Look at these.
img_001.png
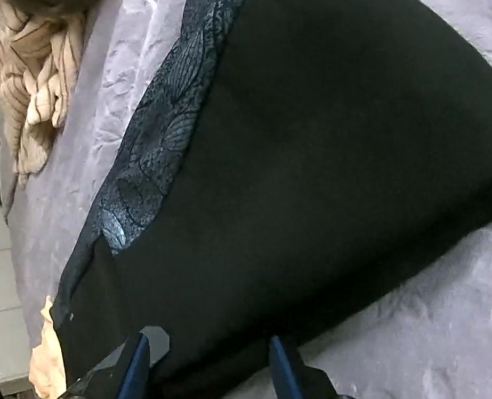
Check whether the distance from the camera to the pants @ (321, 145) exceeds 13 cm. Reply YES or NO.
NO
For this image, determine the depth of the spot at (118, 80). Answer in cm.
Around 25.7 cm.
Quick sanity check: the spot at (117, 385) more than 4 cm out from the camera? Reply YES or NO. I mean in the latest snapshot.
YES
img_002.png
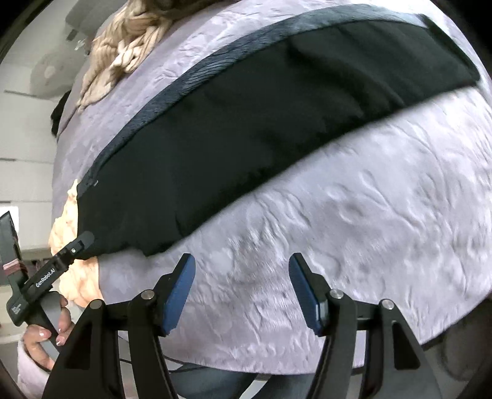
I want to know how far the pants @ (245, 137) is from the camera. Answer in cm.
I'd say 16.4 cm.
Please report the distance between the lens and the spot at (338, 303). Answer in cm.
It's about 6.4 cm away.
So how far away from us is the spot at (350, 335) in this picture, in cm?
About 4.7 cm.
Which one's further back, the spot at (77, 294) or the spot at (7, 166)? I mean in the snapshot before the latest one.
The spot at (7, 166), by depth.
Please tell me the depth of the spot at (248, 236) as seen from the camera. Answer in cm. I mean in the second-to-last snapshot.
Close to 12.7 cm.
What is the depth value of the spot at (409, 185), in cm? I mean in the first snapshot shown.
Depth: 9.1 cm.
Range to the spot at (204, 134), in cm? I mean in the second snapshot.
Its depth is about 18.6 cm.
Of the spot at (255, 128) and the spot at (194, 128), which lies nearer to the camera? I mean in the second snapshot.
That's the spot at (255, 128).
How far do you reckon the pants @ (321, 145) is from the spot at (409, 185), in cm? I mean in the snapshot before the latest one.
Best guess: 3.0 cm.
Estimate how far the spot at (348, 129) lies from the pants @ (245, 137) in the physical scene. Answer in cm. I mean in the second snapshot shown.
Close to 9.1 cm.
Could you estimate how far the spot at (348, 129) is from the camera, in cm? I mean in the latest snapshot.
Approximately 12.3 cm.
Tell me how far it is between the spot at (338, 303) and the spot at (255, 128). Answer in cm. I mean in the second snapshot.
That's roughly 15.0 cm.
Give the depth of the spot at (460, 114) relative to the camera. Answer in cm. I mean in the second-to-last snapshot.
It's 7.9 cm away.
